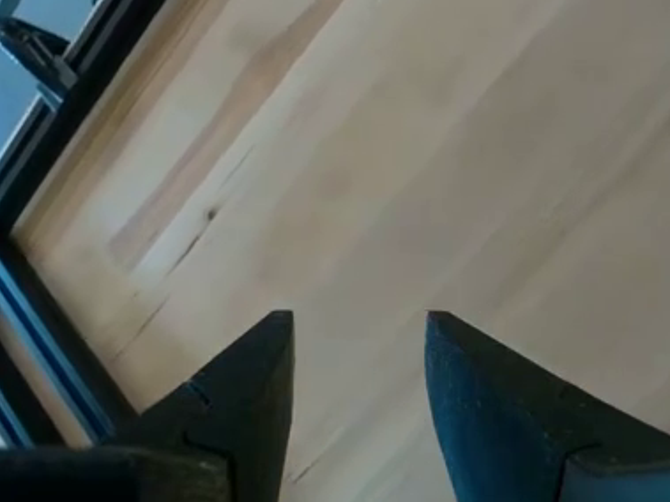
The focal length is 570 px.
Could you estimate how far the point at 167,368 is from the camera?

It's about 0.321 meters away.

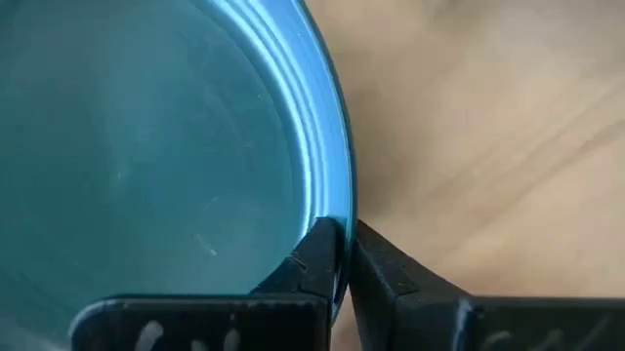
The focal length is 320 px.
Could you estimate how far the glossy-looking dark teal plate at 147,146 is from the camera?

It's about 0.120 meters away.

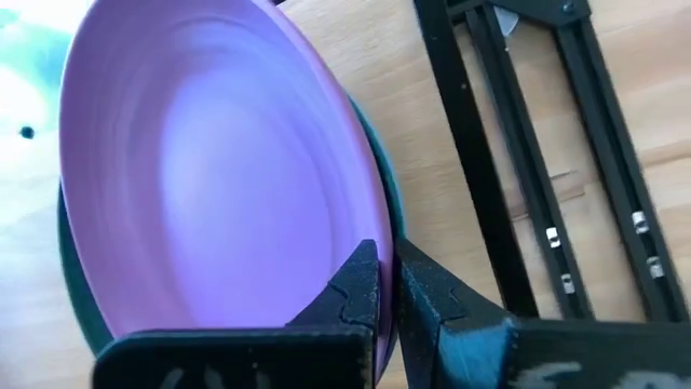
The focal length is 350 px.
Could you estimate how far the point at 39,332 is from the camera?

It's about 0.270 meters away.

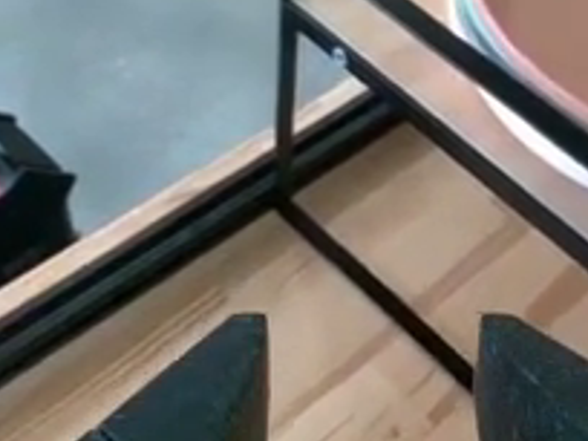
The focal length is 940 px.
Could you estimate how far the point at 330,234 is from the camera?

It's about 0.487 meters away.

